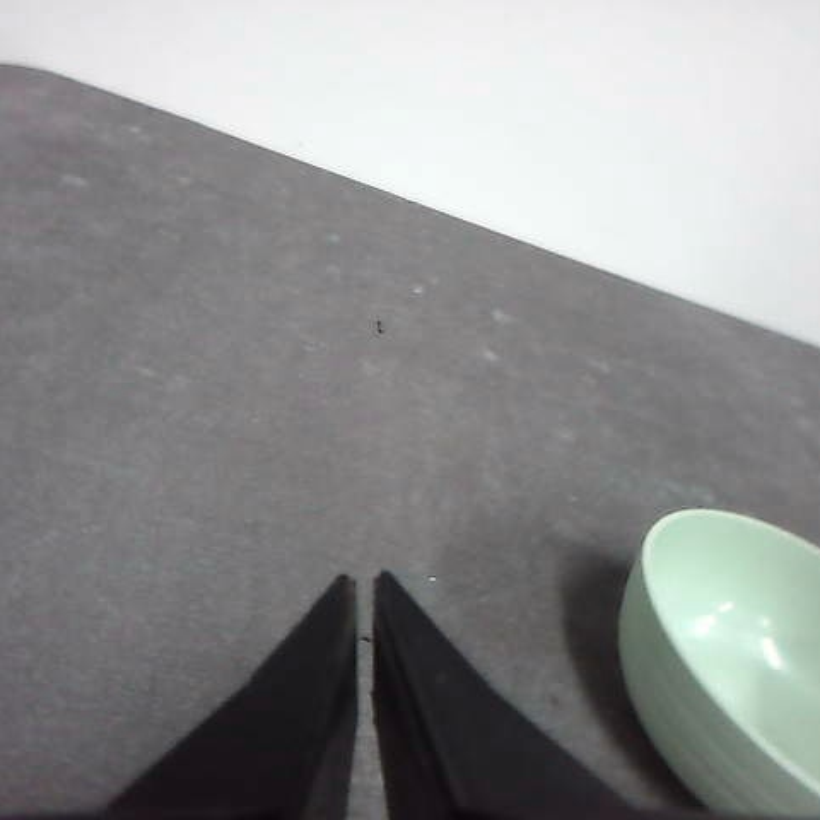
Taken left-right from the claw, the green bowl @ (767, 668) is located sixteen centimetres right.
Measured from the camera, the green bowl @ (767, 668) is thirty-two centimetres away.
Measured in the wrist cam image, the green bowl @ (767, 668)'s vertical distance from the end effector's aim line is fourteen centimetres down.
